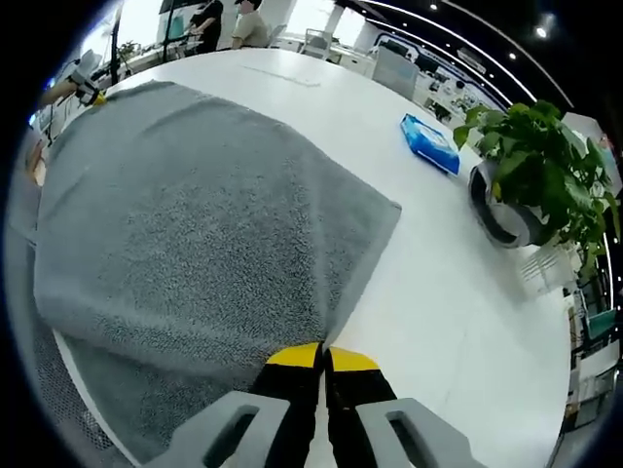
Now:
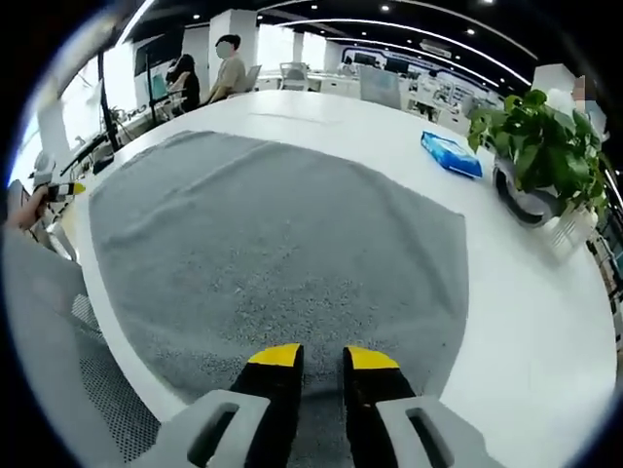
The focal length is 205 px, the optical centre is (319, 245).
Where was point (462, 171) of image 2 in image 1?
[433, 160]
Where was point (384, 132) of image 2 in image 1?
[365, 105]
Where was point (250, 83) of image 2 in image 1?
[269, 40]
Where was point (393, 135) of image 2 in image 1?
[373, 110]
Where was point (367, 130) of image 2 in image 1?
[345, 98]
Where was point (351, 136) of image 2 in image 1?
[320, 99]
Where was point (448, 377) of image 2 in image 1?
hidden
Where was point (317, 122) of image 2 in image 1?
[296, 82]
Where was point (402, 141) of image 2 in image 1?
[378, 117]
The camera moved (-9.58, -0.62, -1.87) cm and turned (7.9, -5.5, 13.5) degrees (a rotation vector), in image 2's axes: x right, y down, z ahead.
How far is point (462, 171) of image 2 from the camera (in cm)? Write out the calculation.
Match in image 1: (433, 160)
Lens distortion: too large to triangulate
Estimated depth ~ 33.8 cm
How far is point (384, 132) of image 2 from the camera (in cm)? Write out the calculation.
Match in image 1: (365, 105)
Lens distortion: too large to triangulate
Estimated depth ~ 45.1 cm
